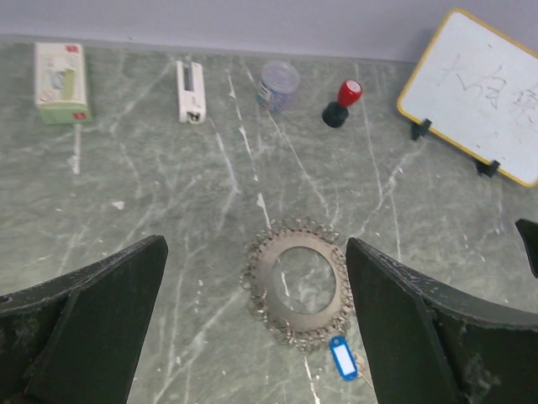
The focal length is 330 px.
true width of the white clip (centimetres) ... 4
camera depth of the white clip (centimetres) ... 47
